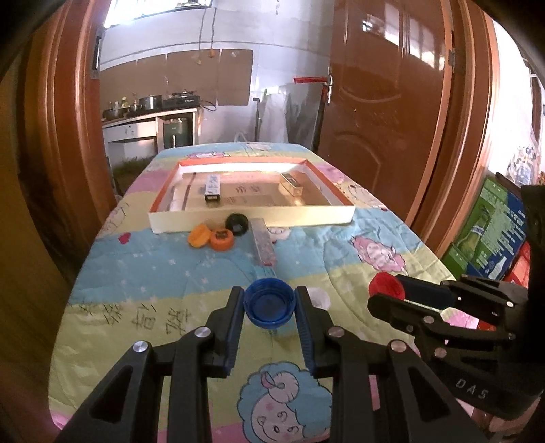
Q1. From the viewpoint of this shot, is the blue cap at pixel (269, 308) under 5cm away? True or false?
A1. False

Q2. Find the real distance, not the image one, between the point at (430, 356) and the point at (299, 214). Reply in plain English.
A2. ~24.0cm

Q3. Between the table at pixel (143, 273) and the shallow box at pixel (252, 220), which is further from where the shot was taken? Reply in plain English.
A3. The farther one is the shallow box.

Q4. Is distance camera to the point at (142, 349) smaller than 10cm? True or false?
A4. True

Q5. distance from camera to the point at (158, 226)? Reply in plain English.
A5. 25.2cm, roughly.

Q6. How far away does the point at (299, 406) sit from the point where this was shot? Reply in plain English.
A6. That's 11.7cm.

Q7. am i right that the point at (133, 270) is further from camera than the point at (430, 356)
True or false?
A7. True

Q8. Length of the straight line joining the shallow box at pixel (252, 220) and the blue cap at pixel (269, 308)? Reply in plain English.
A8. Around 17.3cm.

